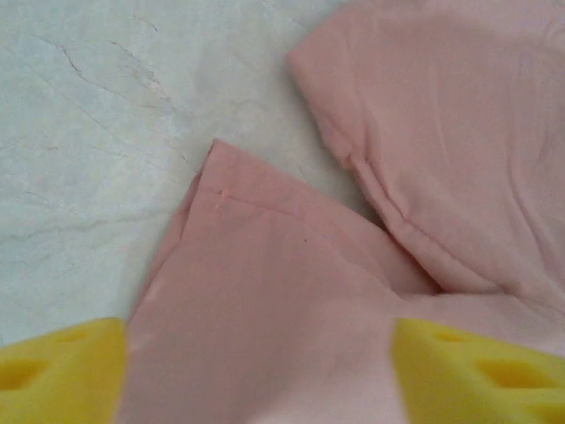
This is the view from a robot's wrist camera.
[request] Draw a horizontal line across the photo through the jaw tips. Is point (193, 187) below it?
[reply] no
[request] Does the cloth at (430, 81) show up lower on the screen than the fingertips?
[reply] no
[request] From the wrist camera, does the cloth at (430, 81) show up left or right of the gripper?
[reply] right
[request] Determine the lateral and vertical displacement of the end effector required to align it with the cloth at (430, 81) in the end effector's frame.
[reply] right 0.134m, then up 0.027m
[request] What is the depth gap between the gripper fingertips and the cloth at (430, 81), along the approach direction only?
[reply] 0.227m
